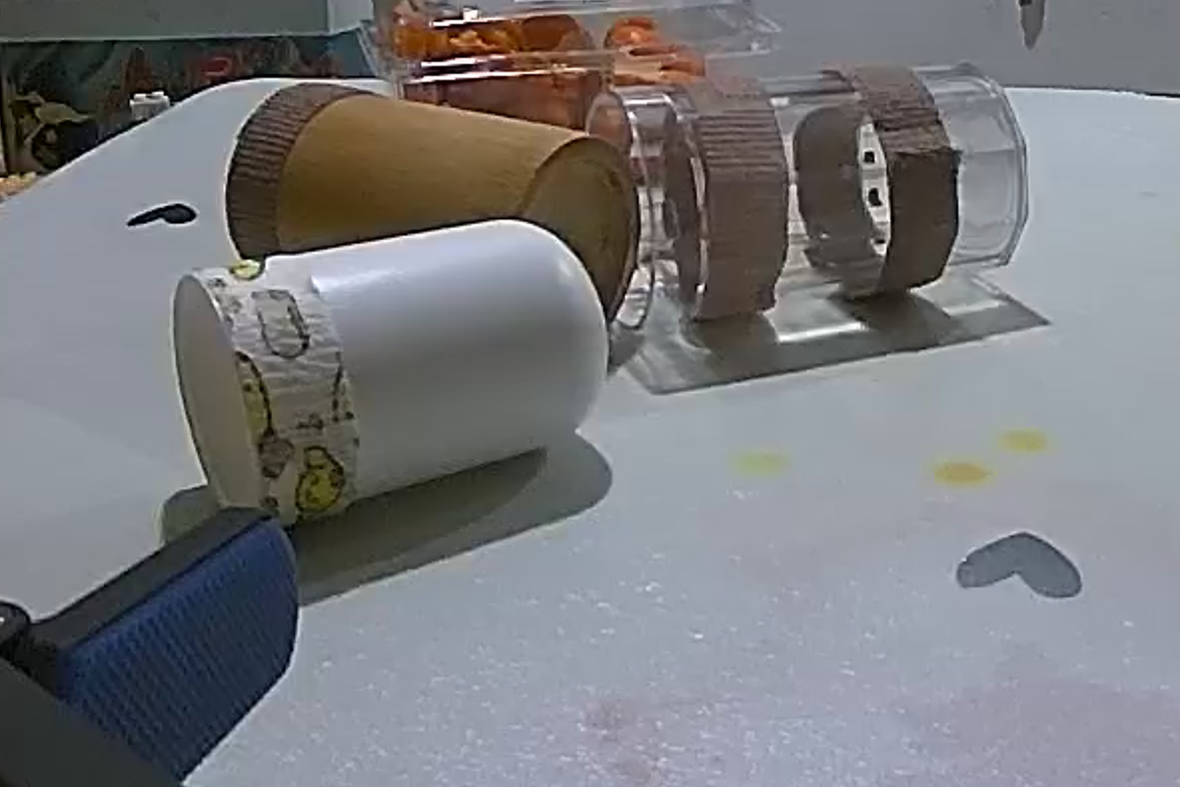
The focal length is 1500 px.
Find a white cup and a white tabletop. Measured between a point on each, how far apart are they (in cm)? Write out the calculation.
White cup: at (390, 364), depth ≈ 33.5 cm
White tabletop: at (791, 636), depth ≈ 30.7 cm
Difference in the image plane ≈ 10.7 cm
Depth difference = 33.5 - 30.7 = 2.8 cm
Total distance = √(difference in the image plane² + depth difference²) = √(10.7² + 2.8²) = 11.1 cm
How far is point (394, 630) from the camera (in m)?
0.304
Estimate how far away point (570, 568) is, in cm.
33.2
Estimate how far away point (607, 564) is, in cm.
33.5
